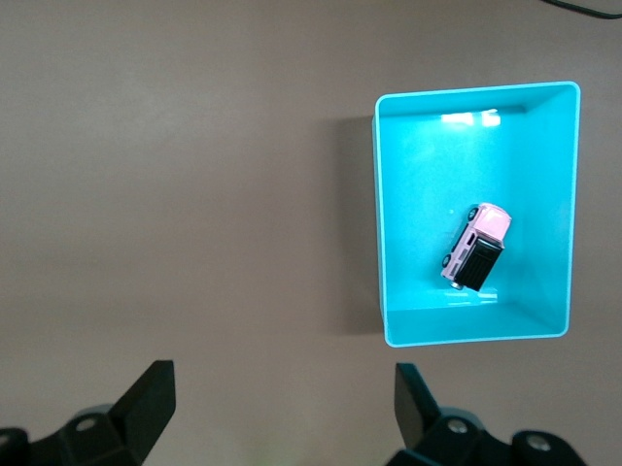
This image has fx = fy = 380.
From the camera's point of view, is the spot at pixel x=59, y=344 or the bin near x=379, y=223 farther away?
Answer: The spot at pixel x=59, y=344
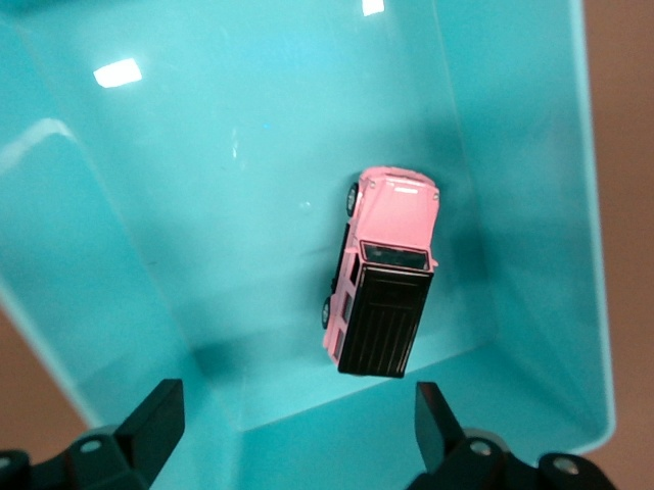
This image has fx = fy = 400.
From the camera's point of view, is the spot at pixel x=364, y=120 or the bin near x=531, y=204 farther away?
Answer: The spot at pixel x=364, y=120
